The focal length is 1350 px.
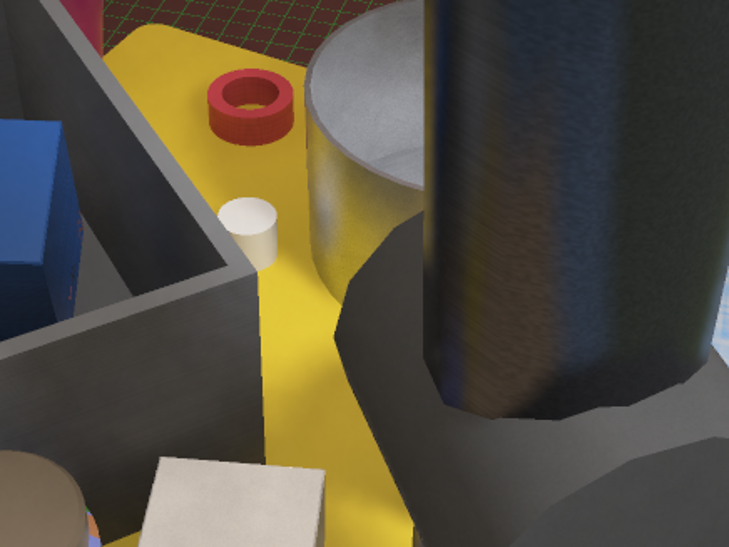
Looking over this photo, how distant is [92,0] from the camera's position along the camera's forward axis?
0.75 meters

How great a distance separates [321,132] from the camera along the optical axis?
23.79 inches

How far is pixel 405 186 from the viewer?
577mm

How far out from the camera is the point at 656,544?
330 millimetres

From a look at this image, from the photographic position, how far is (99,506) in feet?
1.75

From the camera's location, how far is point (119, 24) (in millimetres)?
1973

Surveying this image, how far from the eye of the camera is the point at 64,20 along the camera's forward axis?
0.62 meters

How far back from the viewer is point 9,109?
74.9 cm
